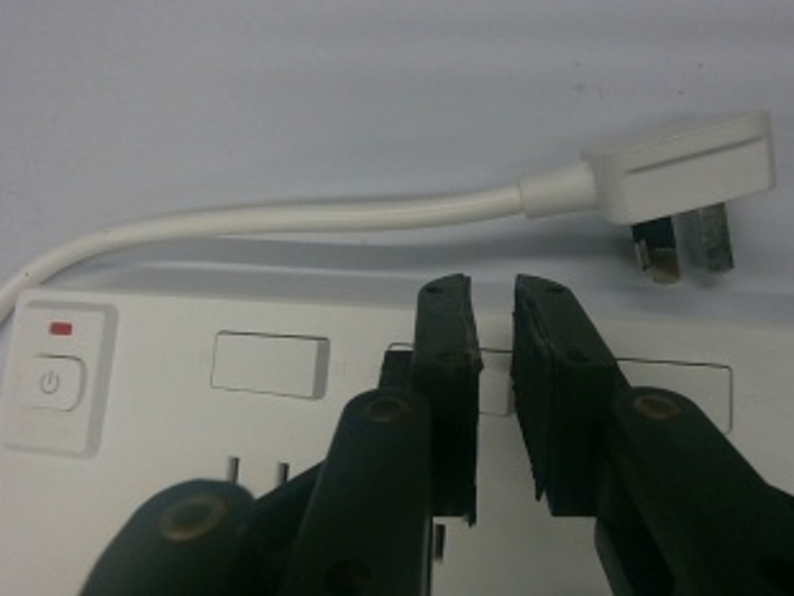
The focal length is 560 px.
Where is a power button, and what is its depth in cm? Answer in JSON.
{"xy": [52, 379], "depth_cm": 14.0}
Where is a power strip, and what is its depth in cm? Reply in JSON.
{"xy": [170, 390], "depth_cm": 13.6}
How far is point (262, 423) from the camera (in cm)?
13.0
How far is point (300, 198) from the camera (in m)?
0.163
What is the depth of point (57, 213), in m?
0.179
